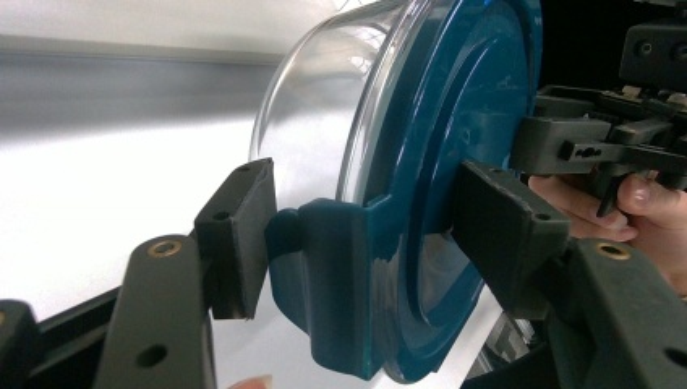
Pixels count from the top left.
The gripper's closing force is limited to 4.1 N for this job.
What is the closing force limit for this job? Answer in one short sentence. The closing force limit is 4.1 N.
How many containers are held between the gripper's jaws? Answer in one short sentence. The jaws are holding one container.
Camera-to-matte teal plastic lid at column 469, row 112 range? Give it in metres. approximately 0.109 m
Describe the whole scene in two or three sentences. A dark gripper holds a clear container with a teal lid, tilted on its side, over a bright white surface. Part of a person's hand shows at the right, beside black mechanical parts. The upper right background is very dark.
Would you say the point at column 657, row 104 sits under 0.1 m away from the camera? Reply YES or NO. NO
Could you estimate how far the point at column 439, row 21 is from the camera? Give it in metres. approximately 0.088 m
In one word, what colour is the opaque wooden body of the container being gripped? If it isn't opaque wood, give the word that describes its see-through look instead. Clear
